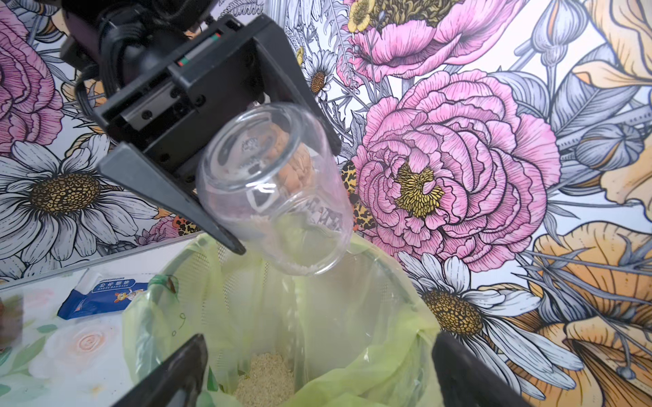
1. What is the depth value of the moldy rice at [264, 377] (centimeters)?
approx. 34.1 cm
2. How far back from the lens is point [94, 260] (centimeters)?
approx. 51.6 cm
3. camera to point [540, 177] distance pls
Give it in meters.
approx. 0.316 m
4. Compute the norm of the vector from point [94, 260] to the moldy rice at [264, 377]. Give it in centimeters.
approx. 48.0 cm
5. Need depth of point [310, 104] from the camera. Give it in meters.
approx. 0.142 m
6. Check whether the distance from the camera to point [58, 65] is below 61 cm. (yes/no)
yes
